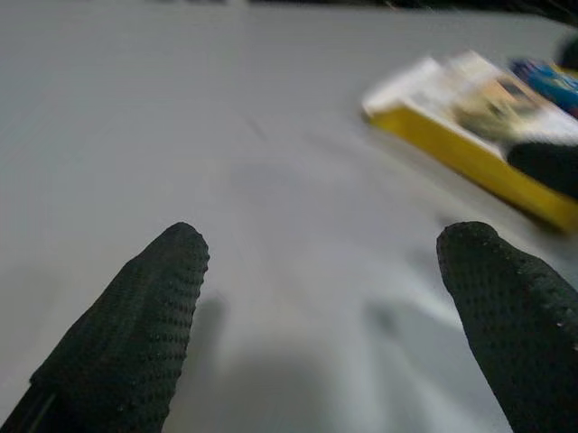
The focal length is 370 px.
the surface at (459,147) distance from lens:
27.9 cm.
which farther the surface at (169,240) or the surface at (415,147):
The surface at (415,147).
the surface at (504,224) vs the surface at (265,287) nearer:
The surface at (265,287).
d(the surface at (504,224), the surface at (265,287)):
17.7 cm.
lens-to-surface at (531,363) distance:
6.5 cm.
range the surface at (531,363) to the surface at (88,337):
7.7 cm.
